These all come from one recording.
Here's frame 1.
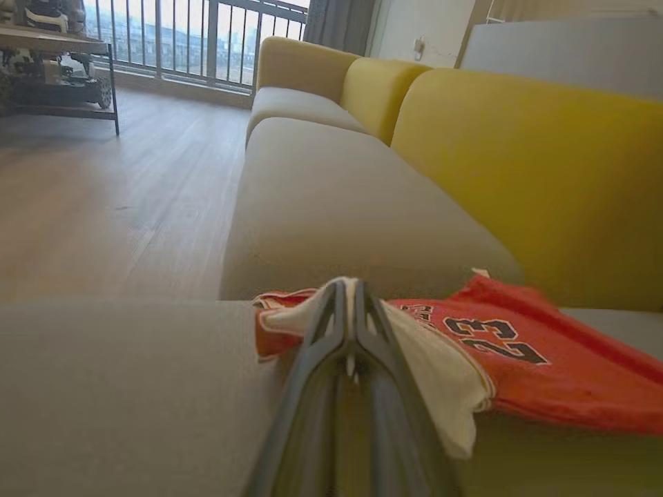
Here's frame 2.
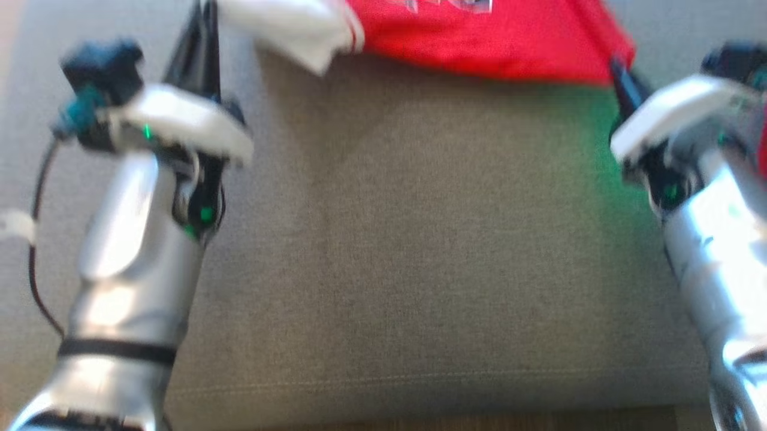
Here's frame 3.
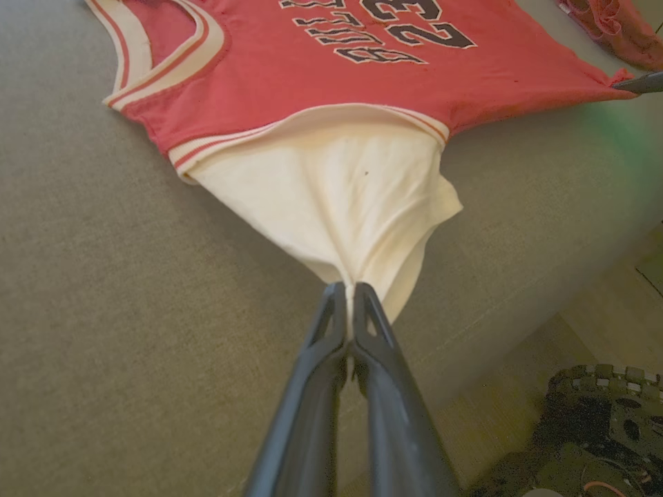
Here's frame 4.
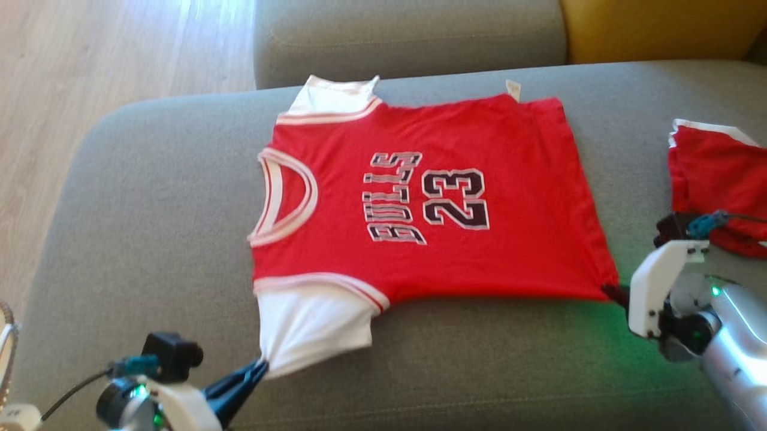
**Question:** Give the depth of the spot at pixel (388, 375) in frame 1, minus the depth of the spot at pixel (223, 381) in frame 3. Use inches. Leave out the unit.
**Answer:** -3.4

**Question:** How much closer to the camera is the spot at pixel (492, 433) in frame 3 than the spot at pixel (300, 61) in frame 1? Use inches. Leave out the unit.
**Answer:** 78.5

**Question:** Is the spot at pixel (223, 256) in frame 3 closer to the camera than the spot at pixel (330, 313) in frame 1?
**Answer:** No

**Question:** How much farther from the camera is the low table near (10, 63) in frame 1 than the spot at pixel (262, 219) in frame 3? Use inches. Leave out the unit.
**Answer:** 78.4

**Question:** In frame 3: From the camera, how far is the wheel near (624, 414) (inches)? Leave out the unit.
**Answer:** 15.2

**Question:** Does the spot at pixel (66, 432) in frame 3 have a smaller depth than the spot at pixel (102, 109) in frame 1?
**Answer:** Yes

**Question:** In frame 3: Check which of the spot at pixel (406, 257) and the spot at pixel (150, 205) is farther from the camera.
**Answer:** spot at pixel (150, 205)

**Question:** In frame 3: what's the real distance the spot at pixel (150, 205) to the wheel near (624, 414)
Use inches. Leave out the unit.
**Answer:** 22.0

